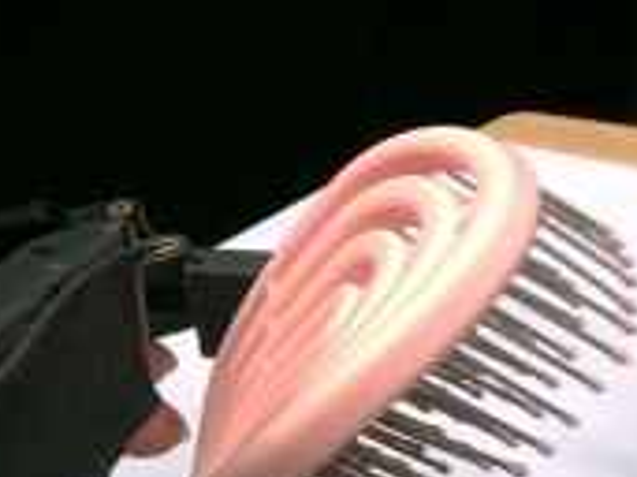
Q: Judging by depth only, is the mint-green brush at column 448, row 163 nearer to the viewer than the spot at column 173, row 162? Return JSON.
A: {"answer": null}
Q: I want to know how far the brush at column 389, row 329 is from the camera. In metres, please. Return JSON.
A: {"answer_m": 0.088}
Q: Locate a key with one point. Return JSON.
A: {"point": null}
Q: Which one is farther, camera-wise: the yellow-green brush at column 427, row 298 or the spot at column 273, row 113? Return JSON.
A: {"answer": null}
